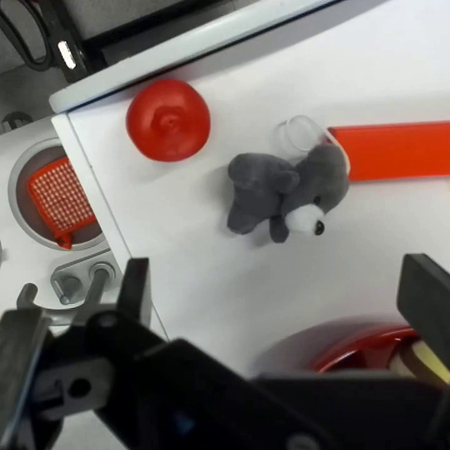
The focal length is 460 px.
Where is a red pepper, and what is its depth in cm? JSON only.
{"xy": [168, 120], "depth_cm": 21.0}
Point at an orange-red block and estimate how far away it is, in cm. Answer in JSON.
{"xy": [420, 150], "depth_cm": 24.8}
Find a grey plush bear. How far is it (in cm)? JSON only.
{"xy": [264, 190], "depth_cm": 23.6}
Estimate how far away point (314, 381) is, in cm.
9.5
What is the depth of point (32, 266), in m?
0.671
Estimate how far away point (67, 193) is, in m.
0.673
